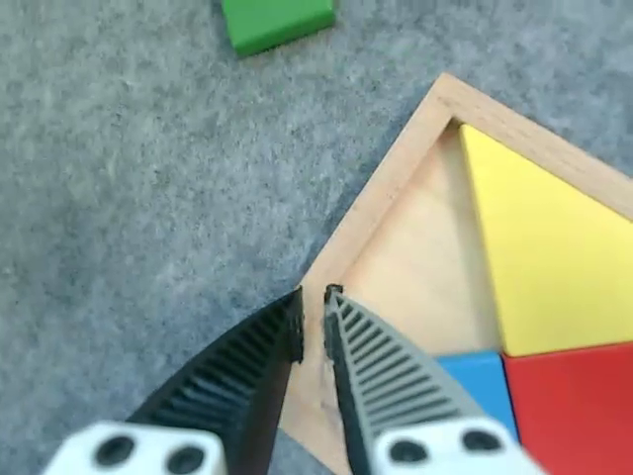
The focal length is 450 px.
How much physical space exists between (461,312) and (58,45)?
7.06 inches

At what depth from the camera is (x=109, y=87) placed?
169 mm

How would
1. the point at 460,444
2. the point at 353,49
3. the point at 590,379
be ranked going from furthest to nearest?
the point at 353,49
the point at 590,379
the point at 460,444

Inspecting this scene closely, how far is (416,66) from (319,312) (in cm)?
8.5

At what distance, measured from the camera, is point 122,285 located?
0.546 feet

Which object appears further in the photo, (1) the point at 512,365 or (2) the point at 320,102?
(2) the point at 320,102

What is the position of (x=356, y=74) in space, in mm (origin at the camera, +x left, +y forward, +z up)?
(-14, 149, 55)

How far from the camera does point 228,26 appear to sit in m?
0.150

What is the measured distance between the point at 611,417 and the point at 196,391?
11.2 cm

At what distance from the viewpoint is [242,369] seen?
0.097 metres

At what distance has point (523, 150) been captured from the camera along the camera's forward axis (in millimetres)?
130

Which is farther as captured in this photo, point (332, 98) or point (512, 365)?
point (332, 98)

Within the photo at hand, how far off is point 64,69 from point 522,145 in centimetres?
16.8

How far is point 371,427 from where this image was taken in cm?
8.0

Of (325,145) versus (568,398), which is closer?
(568,398)

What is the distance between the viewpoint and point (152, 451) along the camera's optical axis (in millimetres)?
71

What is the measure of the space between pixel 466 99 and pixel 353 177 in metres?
0.041

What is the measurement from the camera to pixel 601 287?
0.125 meters

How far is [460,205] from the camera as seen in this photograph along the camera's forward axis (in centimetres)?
13.9

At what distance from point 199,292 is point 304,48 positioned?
9.2 cm

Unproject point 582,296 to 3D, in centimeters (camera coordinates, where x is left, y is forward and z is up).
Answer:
(-7.4, 12.5, -1.6)

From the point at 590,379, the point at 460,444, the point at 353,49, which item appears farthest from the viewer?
the point at 353,49

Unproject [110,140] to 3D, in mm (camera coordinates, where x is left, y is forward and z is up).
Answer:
(77, 169, 37)
